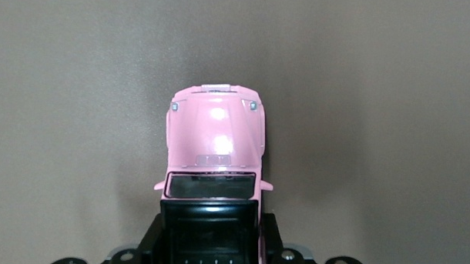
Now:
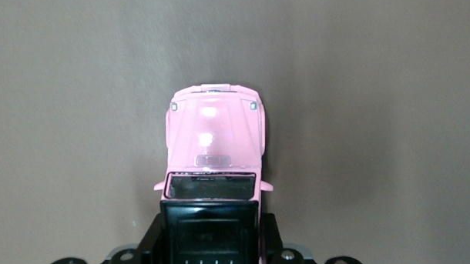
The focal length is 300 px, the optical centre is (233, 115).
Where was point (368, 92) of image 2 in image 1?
out of view
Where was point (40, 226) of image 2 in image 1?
out of view
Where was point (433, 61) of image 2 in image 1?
out of view
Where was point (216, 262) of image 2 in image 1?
moved
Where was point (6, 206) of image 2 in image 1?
out of view
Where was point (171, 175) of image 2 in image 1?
moved
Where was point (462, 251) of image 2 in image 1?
out of view
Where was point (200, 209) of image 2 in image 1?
moved
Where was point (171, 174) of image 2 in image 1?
moved
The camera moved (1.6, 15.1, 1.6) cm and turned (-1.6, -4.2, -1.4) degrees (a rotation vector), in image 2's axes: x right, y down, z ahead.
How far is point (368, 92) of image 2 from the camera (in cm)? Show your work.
In image 1: out of view, so can't triangulate
Depth: about 16.5 cm
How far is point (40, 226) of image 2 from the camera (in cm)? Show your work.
In image 1: out of view, so can't triangulate
Depth: about 17.1 cm
